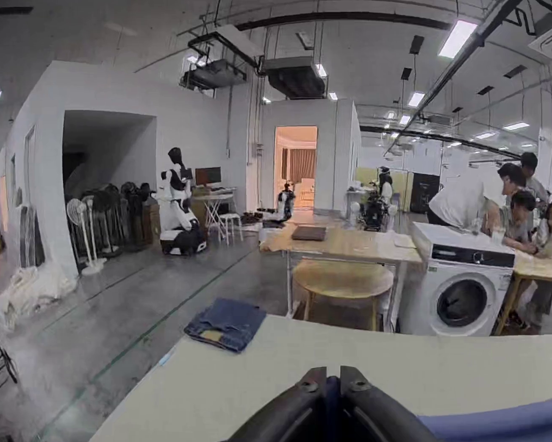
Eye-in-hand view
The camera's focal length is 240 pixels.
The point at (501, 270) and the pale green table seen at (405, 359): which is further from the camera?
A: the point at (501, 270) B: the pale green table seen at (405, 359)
A
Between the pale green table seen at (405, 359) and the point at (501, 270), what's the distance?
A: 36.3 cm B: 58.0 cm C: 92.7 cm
C
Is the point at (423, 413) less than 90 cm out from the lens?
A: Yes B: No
A
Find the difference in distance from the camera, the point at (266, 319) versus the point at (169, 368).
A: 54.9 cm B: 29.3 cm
B
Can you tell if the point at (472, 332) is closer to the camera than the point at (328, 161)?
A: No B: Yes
B
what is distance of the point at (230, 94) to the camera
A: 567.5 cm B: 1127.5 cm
A
